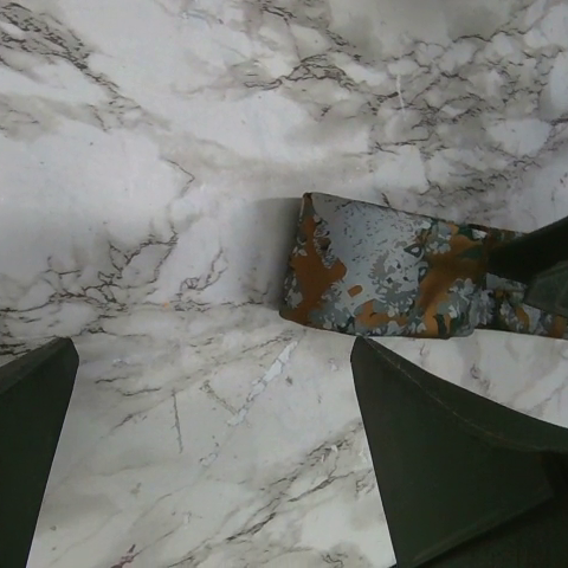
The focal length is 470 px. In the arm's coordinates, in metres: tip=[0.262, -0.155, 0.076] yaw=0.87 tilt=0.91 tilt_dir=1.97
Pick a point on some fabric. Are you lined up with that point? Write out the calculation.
Fabric: at (374, 269)
Where the gripper would land if lowered straight down: (146, 321)
Error right in the picture: about 0.092 m
Error up in the picture: about 0.023 m
Picture right, in the arm's axes = (cos(yaw), sin(yaw)) = (cos(0.87), sin(0.87)) = (0.645, 0.764)
Picture up, in the arm's axes = (-sin(yaw), cos(yaw)) = (-0.764, 0.645)
Move = error right * picture right + error up * picture up = 0.092 * (0.645, 0.764) + 0.023 * (-0.764, 0.645) = (0.042, 0.085) m
Target = tip + move = (0.262, -0.155) + (0.042, 0.085) = (0.304, -0.070) m
Distance to move = sqrt(0.042^2 + 0.085^2) = 0.095 m
Lined up (within 0.02 m)? 0.095 >= 0.02, so no
